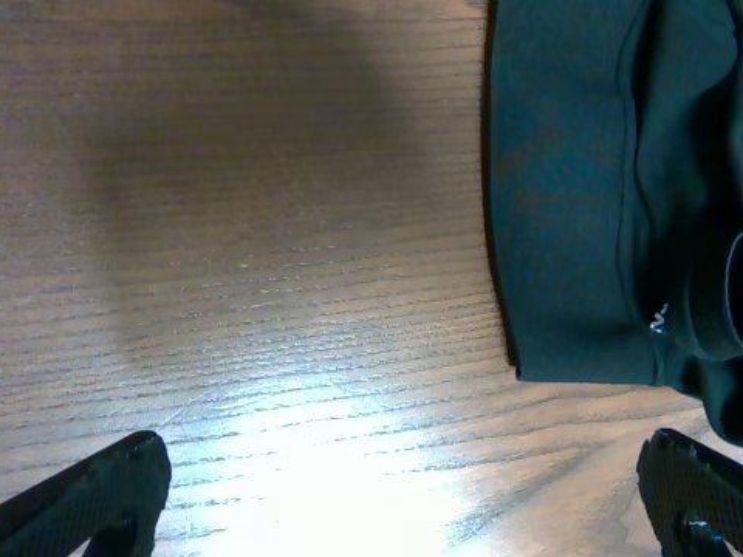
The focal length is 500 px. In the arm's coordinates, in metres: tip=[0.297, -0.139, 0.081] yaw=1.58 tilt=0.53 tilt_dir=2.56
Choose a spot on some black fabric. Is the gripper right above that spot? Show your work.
Black fabric: at (692, 191)
Spot straight below the gripper: (325, 366)
Error right in the picture ≈ 0.150 m
Error up in the picture ≈ 0.070 m
Picture right, in the arm's axes = (cos(yaw), sin(yaw)) = (cos(1.58), sin(1.58)) = (-0.009, 1.000)
Picture up, in the arm's axes = (-sin(yaw), cos(yaw)) = (-1.000, -0.009)
Move = error right × picture right + error up × picture up = 0.150 × (-0.009, 1.000) + 0.070 × (-1.000, -0.009) = (-0.071, 0.149) m
New position = tip + move = (0.297, -0.139) + (-0.071, 0.149) = (0.226, 0.010) m
Distance to move = √((-0.071)² + 0.149²) = 0.165 m
Lined up (within 0.02 m)? 0.165 ≥ 0.02, so no
